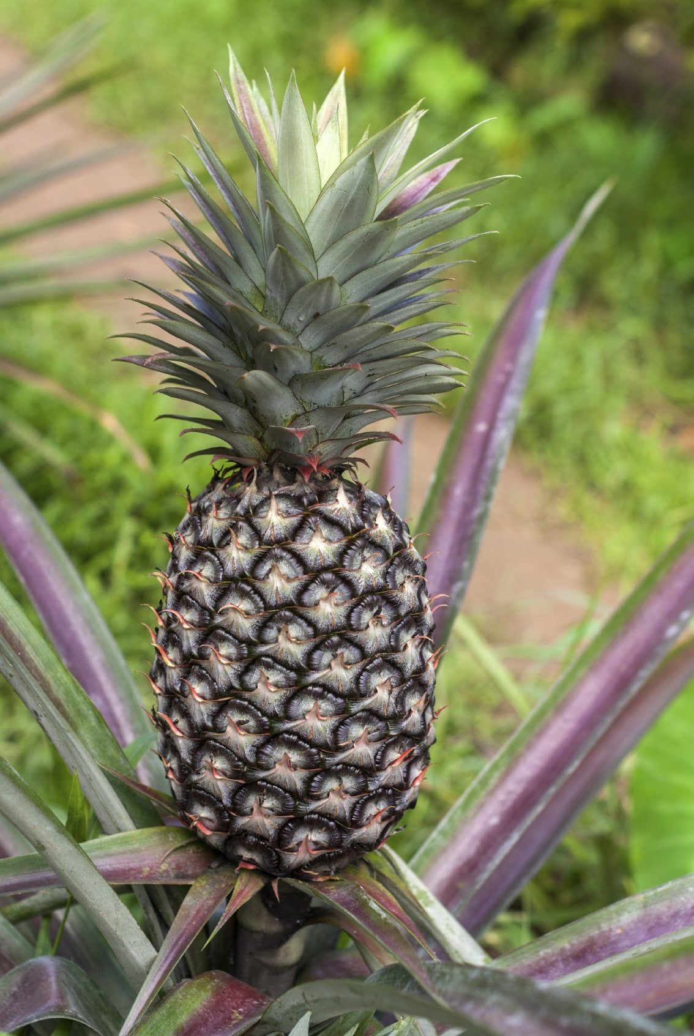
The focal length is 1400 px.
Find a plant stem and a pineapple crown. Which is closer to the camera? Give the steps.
Plant stem: pixel (272, 939), depth ≈ 61.5 cm
Pineapple crown: pixel (309, 284), depth ≈ 53.4 cm
Depths: 53.4 < 61.5
Answer: pineapple crown
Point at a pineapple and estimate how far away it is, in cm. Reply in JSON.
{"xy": [291, 489], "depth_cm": 55.8}
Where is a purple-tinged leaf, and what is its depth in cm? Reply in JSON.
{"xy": [487, 432], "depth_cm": 72.3}
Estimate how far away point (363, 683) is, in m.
0.55
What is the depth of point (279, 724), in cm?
54.7
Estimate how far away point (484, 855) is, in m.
0.66
